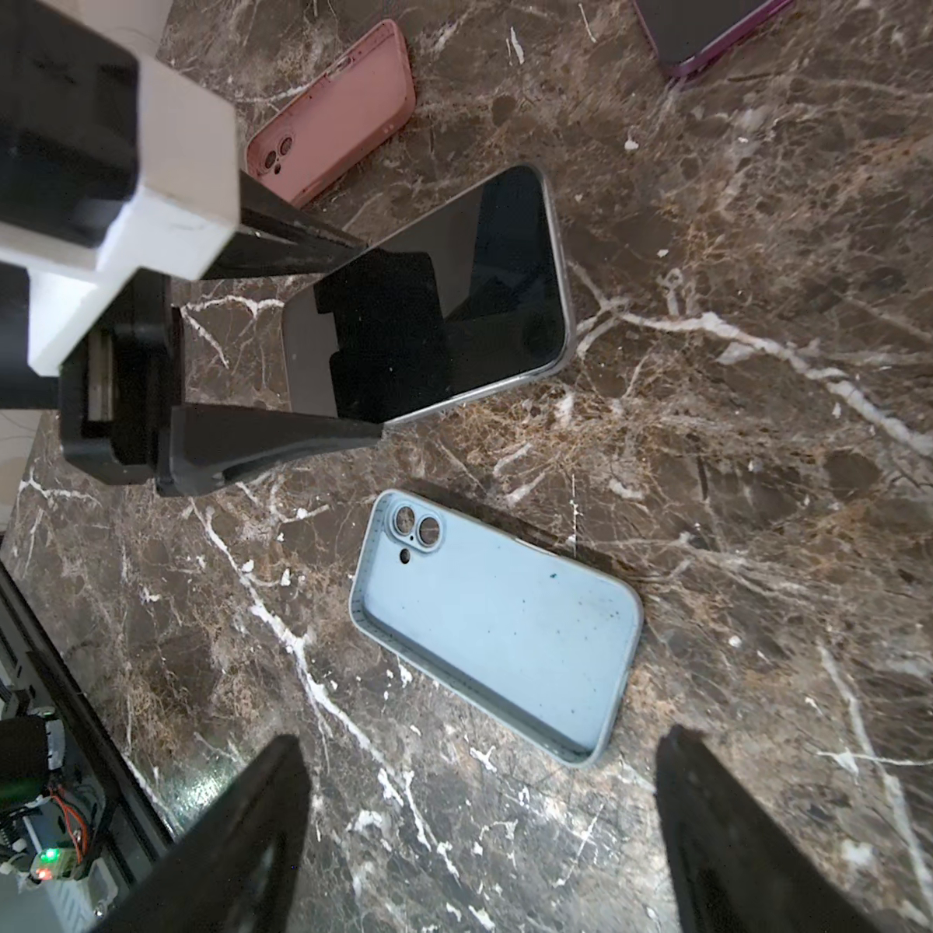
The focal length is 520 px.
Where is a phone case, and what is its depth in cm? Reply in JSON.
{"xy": [522, 627], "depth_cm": 24.0}
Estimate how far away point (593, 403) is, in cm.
23.9
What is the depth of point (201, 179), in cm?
10.5
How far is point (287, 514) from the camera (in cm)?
33.7
